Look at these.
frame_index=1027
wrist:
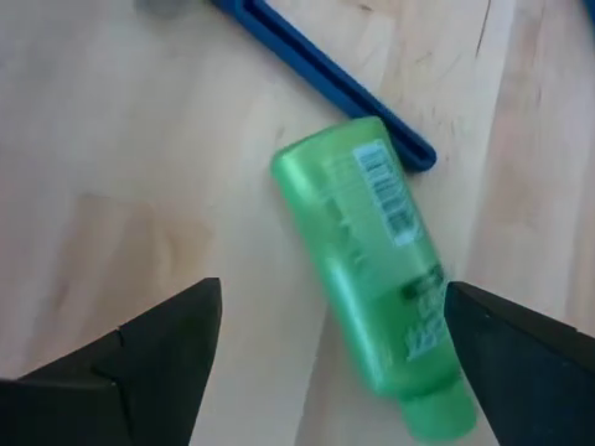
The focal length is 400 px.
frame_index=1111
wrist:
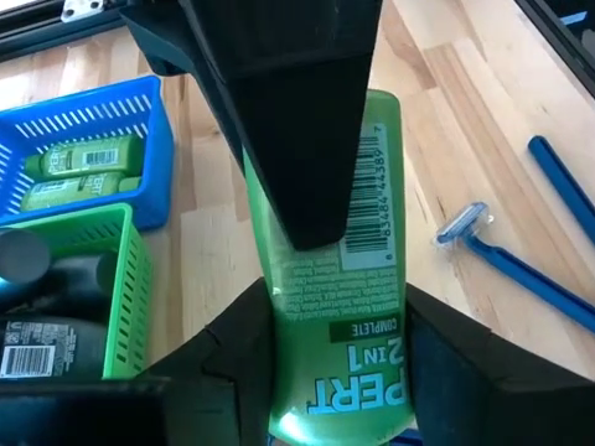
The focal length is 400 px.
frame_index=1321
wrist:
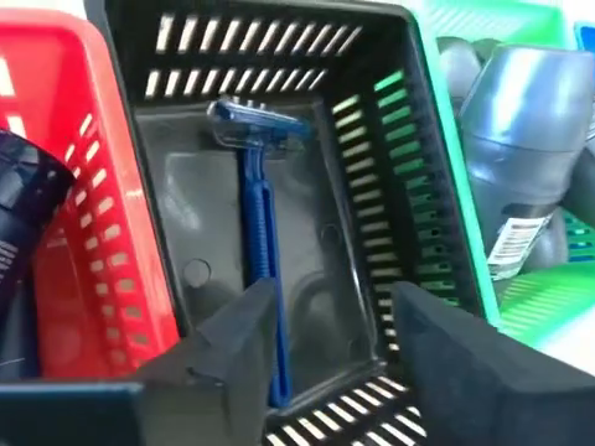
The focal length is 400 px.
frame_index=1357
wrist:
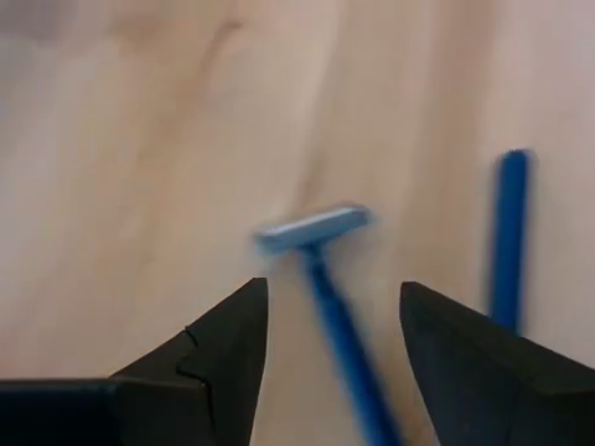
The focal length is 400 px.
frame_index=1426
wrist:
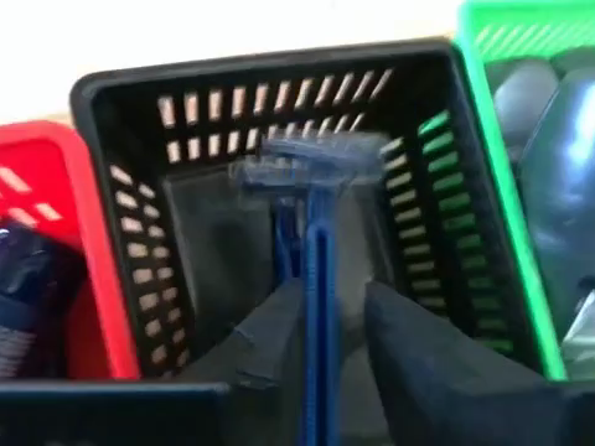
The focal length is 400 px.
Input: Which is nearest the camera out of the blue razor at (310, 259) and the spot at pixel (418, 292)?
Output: the blue razor at (310, 259)
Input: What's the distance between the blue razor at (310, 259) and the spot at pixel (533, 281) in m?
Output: 0.068 m
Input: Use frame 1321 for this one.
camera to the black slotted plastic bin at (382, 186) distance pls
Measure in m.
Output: 0.173 m
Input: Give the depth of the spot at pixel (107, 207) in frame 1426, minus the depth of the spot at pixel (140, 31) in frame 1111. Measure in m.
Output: -0.029 m
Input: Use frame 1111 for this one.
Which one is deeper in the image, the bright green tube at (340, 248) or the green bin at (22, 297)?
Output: the green bin
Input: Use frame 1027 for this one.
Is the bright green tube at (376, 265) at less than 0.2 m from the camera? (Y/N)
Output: Y
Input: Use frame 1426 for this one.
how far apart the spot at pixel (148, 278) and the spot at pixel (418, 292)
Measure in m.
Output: 0.105 m
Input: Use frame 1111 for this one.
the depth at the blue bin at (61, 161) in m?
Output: 0.326 m
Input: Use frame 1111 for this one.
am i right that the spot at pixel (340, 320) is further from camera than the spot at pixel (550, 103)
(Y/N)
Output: N
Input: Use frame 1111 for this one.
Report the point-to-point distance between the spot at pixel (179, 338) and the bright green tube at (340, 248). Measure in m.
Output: 0.209 m
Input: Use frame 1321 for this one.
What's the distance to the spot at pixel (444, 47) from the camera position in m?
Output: 0.182 m
